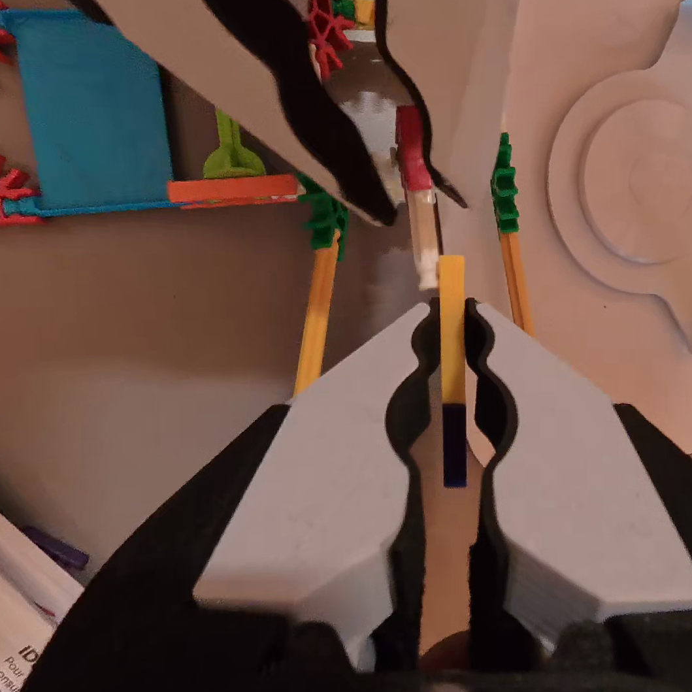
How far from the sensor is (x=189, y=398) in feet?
0.639

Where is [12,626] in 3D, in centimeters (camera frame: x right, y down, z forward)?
(-9.3, 8.2, 17.6)

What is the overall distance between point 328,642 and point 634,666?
3.4 cm

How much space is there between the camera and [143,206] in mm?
180

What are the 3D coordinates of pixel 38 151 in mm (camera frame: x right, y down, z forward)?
(-88, -58, 183)

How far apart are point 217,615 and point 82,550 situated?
0.500 ft

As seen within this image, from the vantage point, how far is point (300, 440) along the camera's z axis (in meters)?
0.089

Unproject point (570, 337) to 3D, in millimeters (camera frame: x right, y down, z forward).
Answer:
(91, -3, 195)

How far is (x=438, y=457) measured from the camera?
199 millimetres

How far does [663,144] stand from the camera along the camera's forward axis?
7.20 inches

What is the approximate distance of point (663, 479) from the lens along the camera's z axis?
0.071m

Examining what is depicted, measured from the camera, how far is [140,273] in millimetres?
192

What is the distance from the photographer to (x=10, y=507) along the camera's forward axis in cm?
19.5

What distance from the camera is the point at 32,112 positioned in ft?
0.598
